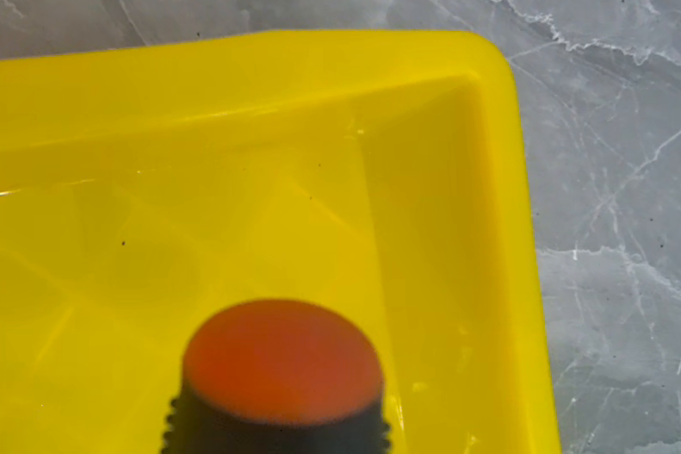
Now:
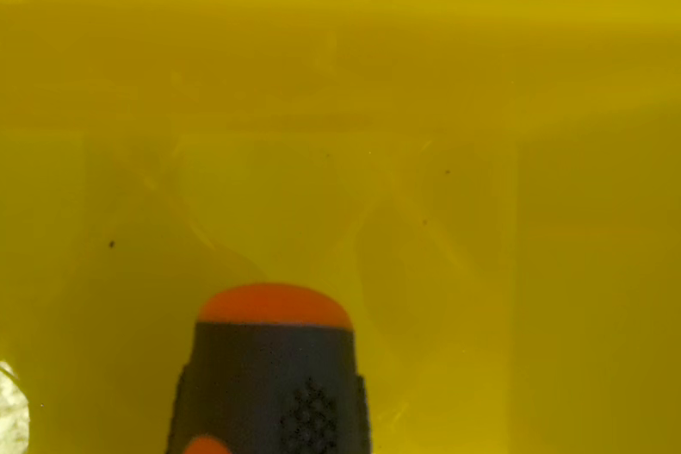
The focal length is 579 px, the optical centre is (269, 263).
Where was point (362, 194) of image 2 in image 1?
[269, 187]
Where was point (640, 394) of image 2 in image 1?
[424, 267]
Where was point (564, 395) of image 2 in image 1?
[402, 284]
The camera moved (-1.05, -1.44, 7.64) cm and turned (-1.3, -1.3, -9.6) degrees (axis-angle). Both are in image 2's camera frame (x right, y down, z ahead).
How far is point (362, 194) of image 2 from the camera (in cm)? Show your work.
Match in image 1: (269, 187)
Lens distortion: small
Corrected for the turn = (269, 187) rotated by (1.3, 1.3, 9.6) degrees = (296, 176)
Parallax in x = 296 - 362 = -66 px
Pixels from centre = 296 - 269 = 27 px
Depth = (focal length * move right - pixels from centre * move ahead) / parallax = (579 * (-1.05) - 27 * 7.64) / (-66) = (-607.95 - 206.28) / (-66) = -814.23 / (-66) = 12.3 cm
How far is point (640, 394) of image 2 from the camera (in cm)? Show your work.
Match in image 1: (424, 267)
Lens distortion: small, but non-square pixels can throw off triangulation
Depth by eye: about 9.3 cm
